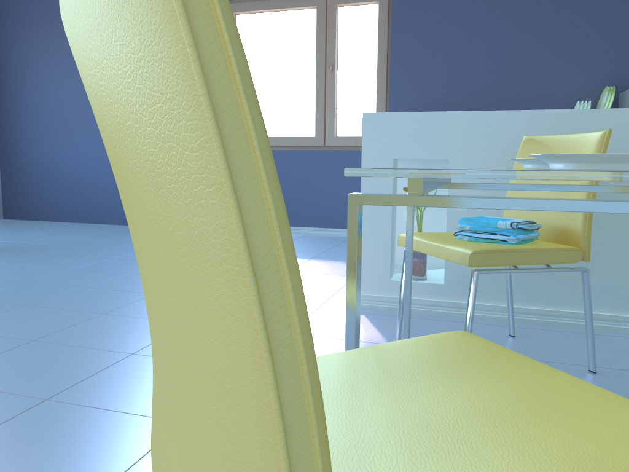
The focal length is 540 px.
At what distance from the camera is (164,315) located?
314mm

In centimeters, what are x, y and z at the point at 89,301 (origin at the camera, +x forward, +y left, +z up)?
(234, 97, -28)

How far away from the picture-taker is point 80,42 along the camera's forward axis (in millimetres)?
292

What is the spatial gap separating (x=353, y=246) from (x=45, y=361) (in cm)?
127

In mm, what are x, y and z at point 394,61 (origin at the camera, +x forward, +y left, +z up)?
(4251, -626, 1364)

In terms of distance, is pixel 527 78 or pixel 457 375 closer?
pixel 457 375

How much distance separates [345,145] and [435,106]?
0.78 metres

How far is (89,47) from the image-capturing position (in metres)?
0.27

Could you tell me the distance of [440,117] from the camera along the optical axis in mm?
2089

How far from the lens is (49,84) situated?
523cm

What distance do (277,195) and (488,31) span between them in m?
4.30

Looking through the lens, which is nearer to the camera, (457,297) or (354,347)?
(354,347)

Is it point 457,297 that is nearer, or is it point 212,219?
point 212,219

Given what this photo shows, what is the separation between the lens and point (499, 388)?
534mm

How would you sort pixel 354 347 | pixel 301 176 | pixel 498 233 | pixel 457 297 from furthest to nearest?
pixel 301 176
pixel 457 297
pixel 498 233
pixel 354 347

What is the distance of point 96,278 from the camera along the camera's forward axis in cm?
281

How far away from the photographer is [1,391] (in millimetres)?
1420

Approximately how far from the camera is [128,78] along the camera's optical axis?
233 mm

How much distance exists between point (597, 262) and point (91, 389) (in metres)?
1.74

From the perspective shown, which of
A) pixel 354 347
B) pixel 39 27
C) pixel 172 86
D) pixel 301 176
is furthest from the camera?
pixel 39 27

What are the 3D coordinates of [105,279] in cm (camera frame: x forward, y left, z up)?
(279, 107, -22)

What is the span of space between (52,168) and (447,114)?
449cm

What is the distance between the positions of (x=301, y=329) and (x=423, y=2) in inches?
173
